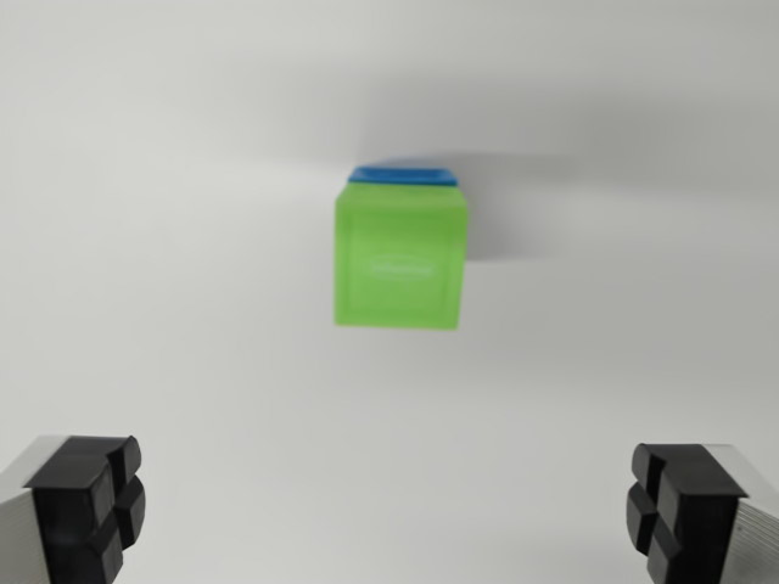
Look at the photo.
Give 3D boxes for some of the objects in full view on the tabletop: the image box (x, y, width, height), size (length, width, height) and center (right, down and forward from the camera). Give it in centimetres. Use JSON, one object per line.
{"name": "green plastic box", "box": [335, 167, 132, 163], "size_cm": [5.9, 5.3, 10.6], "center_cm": [0.6, -2.8, 30.4]}

